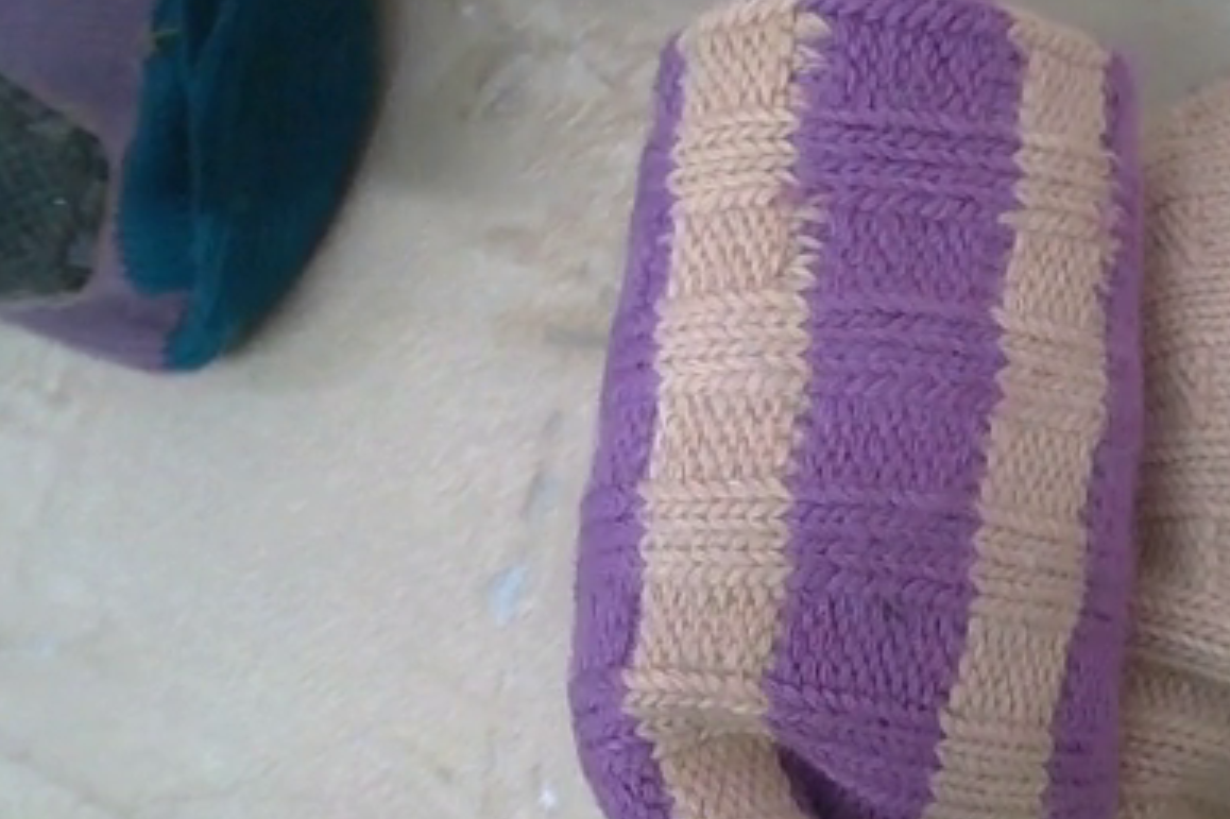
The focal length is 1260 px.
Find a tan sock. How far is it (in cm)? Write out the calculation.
Location: (858, 479)
Edges: (580, 611), (1124, 641)
Apparent span = sqrt((1124 - 580)^2 + (641 - 611)^2) = 545 px
Physical span ≈ 3.8 cm
Depth = focal length * physical span / apparent span = 1260 * 3.8 / 545 = 8.8 cm
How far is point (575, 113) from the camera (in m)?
0.152
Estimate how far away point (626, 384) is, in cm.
8.7
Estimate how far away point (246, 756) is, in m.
0.170
